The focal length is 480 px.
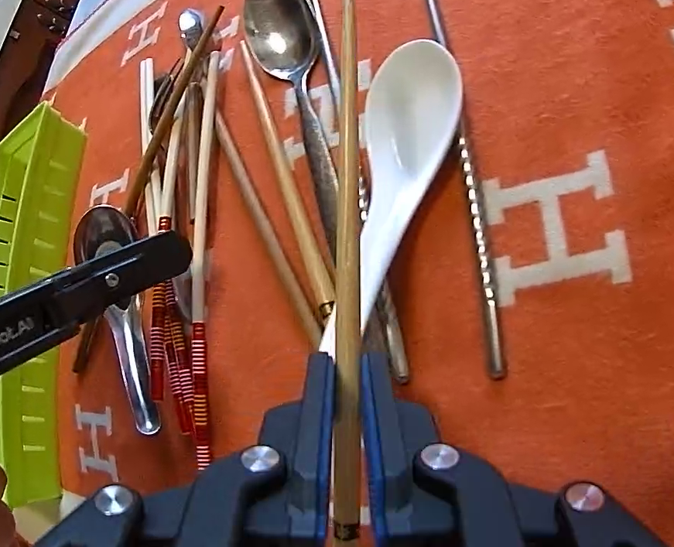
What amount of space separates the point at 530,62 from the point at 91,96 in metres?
0.344

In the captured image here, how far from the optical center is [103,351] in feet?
0.841

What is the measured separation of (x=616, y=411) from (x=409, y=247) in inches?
3.56

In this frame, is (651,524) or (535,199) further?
(535,199)

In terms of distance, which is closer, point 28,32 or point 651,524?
point 651,524

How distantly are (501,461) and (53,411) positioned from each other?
0.938 ft

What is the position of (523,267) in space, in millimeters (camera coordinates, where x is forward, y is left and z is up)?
(145, -60, 1)

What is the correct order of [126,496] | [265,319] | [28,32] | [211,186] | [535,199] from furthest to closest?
[28,32], [211,186], [265,319], [535,199], [126,496]

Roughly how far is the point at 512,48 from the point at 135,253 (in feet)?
0.541

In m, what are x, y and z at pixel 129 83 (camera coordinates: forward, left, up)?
(0.306, 0.155, 0.138)

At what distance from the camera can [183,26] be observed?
0.812ft

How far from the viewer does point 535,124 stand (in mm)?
150

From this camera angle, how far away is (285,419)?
0.096 metres

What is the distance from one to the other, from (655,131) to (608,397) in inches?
3.45

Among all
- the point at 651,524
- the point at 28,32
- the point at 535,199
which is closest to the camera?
the point at 651,524

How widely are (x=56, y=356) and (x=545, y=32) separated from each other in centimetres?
34.2

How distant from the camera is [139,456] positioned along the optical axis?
22.4 cm

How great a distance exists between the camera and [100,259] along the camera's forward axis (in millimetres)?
156

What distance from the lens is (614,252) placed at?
12.9 centimetres

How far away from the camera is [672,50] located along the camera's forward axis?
12.4 centimetres

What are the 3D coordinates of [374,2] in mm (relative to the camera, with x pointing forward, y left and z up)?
(198, -18, 128)

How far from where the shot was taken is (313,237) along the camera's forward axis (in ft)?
0.611

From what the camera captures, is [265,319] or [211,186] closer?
[265,319]
